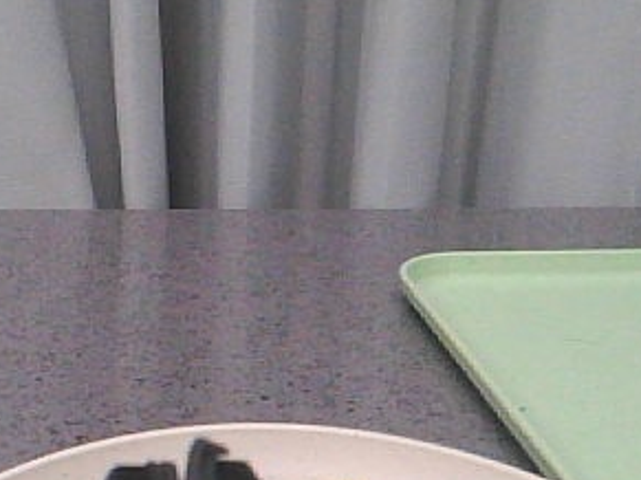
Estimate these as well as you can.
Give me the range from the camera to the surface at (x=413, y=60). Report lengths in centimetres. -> 64.7 cm
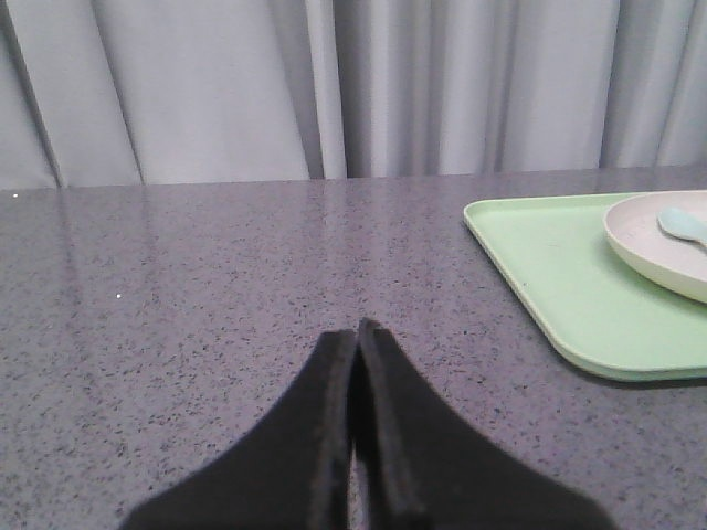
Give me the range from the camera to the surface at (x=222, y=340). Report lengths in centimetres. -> 33.2 cm
